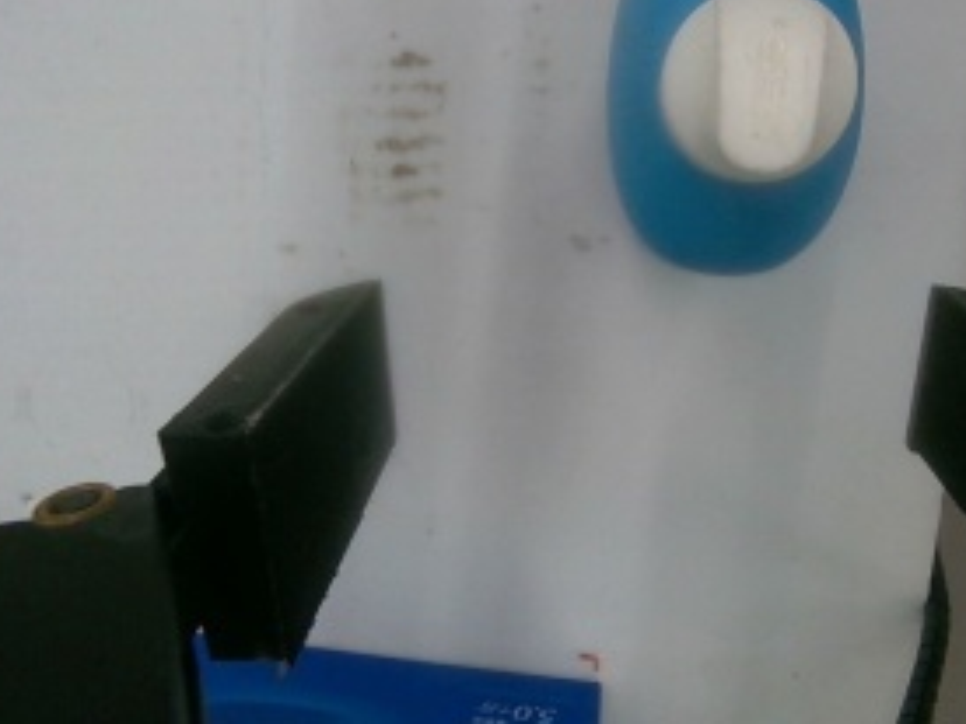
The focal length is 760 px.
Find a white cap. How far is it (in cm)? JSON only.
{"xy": [761, 61], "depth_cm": 12.0}
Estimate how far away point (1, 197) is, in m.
0.33
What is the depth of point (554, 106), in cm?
31.1
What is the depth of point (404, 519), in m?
0.34
